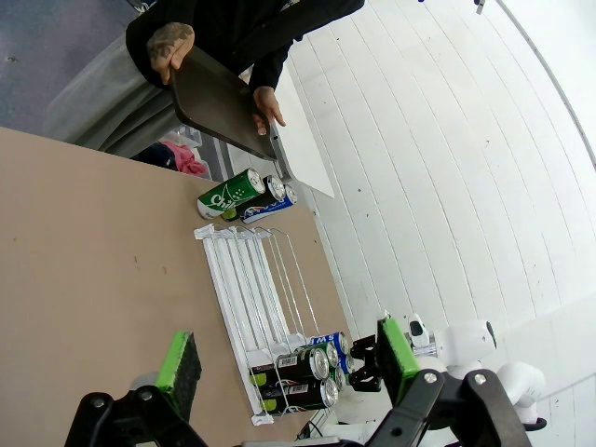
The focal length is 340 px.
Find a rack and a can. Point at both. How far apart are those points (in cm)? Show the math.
Rack: at (253, 263), depth ≈ 73.2 cm
Can: at (247, 185), depth ≈ 58.1 cm
Offset across the image ≈ 15.0 cm
Depth offset = 73.2 − 58.1 = 15.1 cm
Distance = √(offset across the image² + depth offset²) = √(15.0² + 15.1²) = 21.3 cm
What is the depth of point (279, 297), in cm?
79.4
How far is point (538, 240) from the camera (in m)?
1.71
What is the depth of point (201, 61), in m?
0.69
